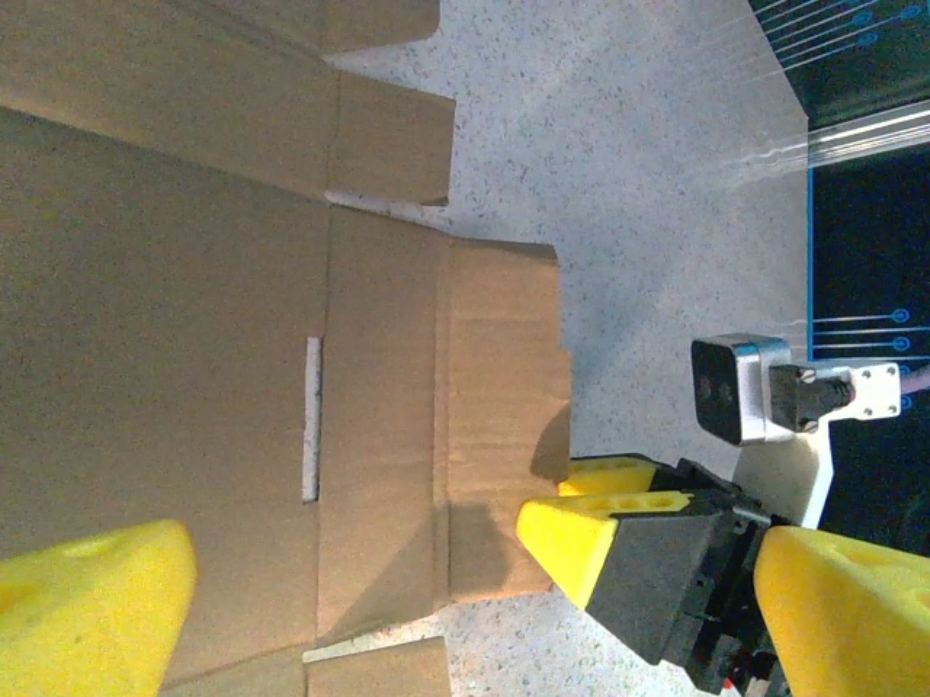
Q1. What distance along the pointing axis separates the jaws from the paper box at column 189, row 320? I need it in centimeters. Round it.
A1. Around 9 cm

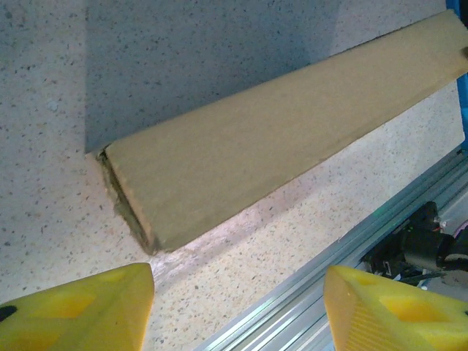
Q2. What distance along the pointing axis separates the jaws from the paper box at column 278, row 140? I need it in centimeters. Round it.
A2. Around 7 cm

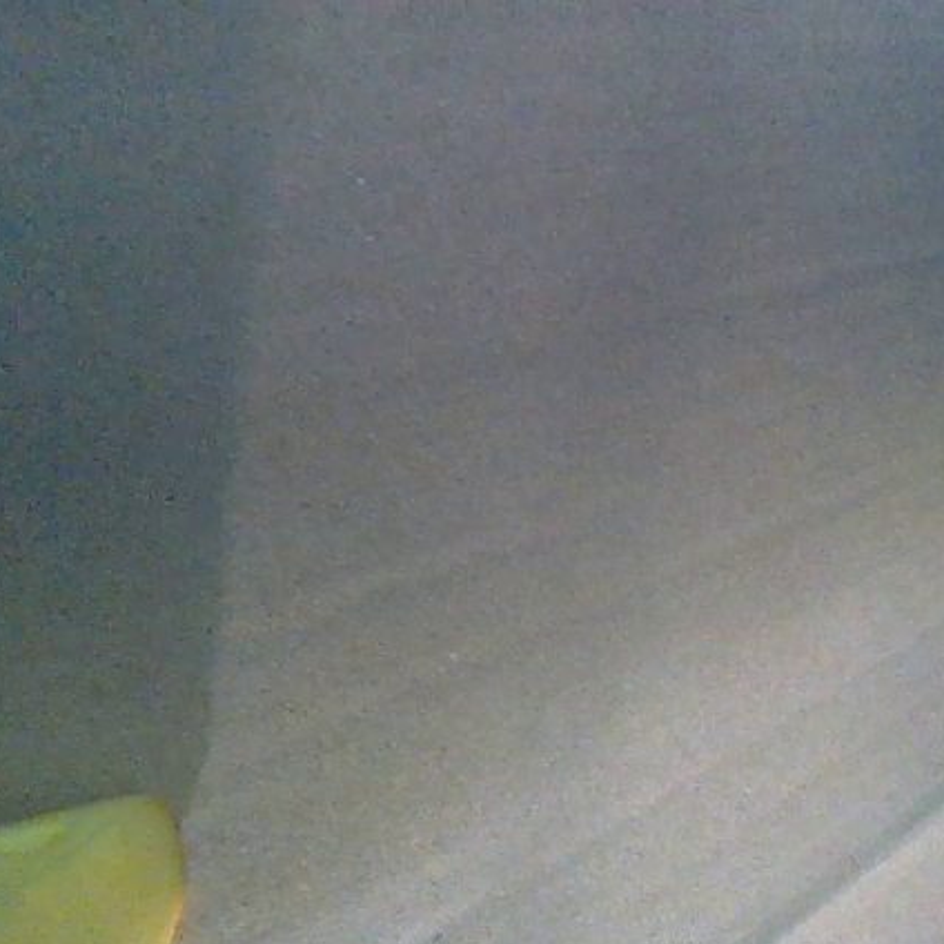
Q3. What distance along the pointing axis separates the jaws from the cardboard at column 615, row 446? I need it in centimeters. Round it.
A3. Around 5 cm

